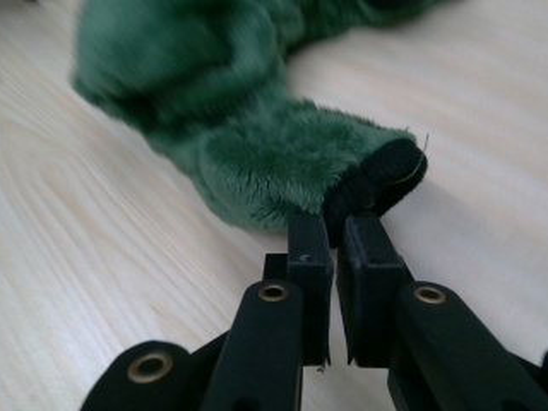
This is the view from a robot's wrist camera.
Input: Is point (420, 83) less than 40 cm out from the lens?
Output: Yes
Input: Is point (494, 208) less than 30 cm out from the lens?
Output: Yes
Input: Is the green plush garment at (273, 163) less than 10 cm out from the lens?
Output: No
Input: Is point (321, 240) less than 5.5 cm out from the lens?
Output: No
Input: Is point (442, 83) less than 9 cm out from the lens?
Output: No
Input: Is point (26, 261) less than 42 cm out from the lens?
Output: Yes
